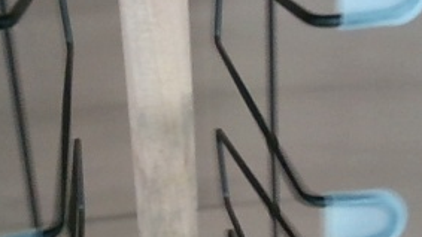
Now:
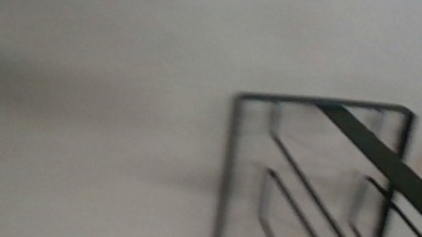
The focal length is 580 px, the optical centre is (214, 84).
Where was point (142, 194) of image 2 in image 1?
out of view
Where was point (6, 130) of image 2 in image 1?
[420, 106]
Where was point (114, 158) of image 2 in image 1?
out of view
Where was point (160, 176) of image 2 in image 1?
out of view
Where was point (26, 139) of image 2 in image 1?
out of view
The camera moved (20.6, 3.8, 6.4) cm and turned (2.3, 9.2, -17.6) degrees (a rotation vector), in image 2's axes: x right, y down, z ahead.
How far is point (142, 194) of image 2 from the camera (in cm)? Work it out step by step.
Same point in image 1: out of view, so can't triangulate
Depth ≈ 41.2 cm
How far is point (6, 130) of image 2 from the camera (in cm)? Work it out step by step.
Same point in image 1: (420, 106)
Lens distortion: small
Without the rotation = (420, 106) rotated by (-2.3, -9.2, 17.6) degrees = (303, 173)
Disparity in x = 303 - 6 = 297 px
Pixels from centre = 303 - 214 = 89 px
Depth = (focal length * move right - pixels from centre * move ahead) / disparity = (580 * 20.6 - 89 * 6.4) / 297 = (11948 - 569.6) / 297 = 11378.4 / 297 = 38.3 cm
